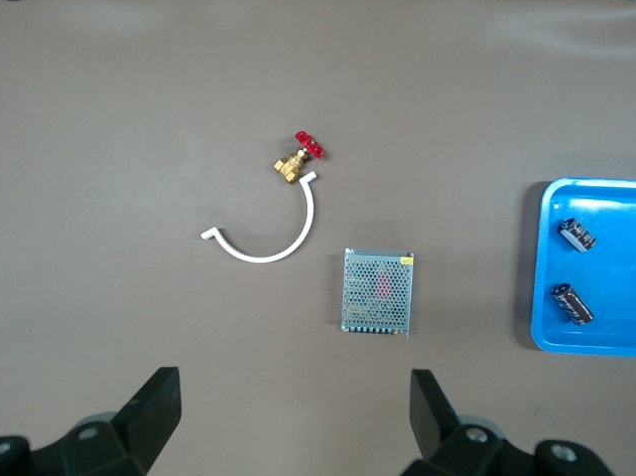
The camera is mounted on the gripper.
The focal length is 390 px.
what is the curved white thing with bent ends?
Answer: it looks like a curved white handle.
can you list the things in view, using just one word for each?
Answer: valve, handle, box, tray, capacitors, gripper
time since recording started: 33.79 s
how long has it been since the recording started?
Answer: it's been 33.79 s since the recording started.
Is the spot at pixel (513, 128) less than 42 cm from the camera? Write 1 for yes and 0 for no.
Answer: 0
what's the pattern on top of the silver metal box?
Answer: rows of small round holes
